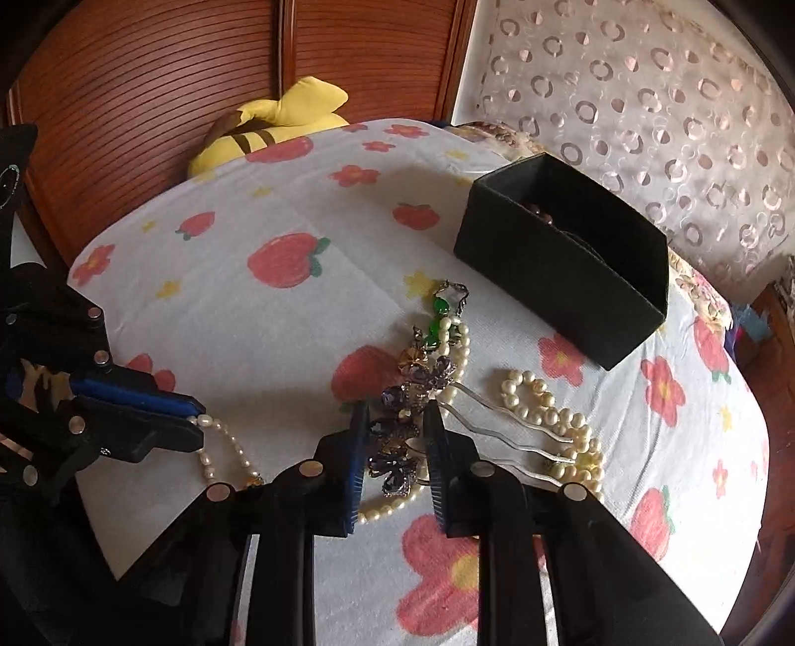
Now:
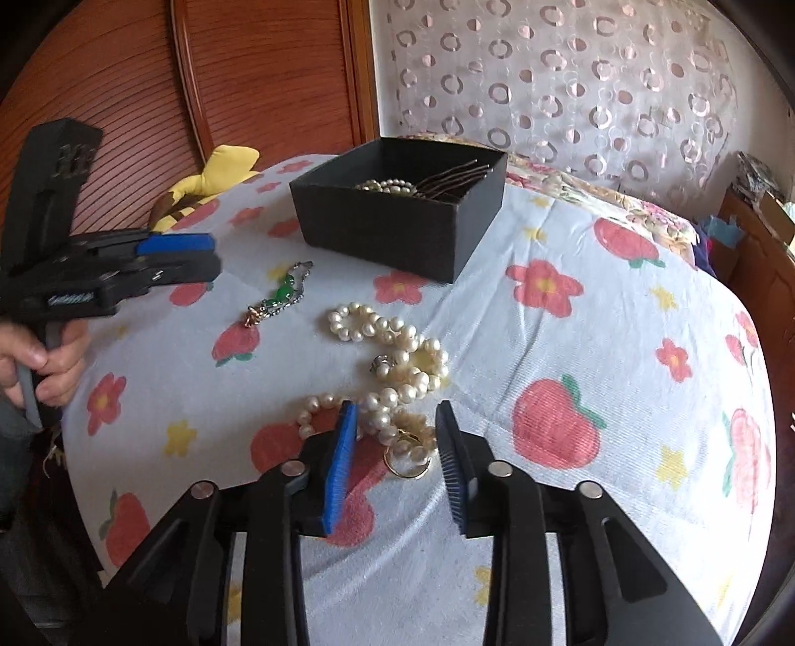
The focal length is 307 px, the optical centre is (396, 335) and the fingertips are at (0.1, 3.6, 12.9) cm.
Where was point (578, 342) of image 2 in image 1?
[676, 454]
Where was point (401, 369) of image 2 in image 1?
[574, 472]
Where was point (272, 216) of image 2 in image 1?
[393, 191]
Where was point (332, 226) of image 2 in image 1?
[501, 251]
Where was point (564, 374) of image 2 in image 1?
[664, 485]
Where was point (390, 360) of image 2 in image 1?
[563, 458]
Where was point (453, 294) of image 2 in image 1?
[606, 383]
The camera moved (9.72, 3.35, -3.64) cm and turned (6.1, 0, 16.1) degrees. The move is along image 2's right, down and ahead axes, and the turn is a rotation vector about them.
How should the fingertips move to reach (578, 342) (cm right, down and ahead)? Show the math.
Match in image 1: (676, 454)
Lens distortion: too large to triangulate
Depth ≈ 15.6 cm
Right of the camera ≈ 10.6 cm
Down from the camera ≈ 0.4 cm
Offset = (right, down, depth) - fingertips = (10.6, 0.4, 15.6) - (0.1, 3.6, 12.9) = (10.5, -3.2, 2.7) cm
Between the fingers? no
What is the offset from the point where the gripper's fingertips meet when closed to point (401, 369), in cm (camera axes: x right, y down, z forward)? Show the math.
Match in image 1: (574, 472)
Lens distortion: too large to triangulate
Depth ≈ 14.6 cm
Right of the camera = (x - centre x) * depth / focal length = (401 - 396) * 14.6 / 307 = 0.2 cm
Down from the camera = (y - centre y) * depth / focal length = (369 - 335) * 14.6 / 307 = 1.6 cm
Offset = (right, down, depth) - fingertips = (0.2, 1.6, 14.6) - (0.1, 3.6, 12.9) = (0.1, -2.0, 1.7) cm
Between the fingers? no
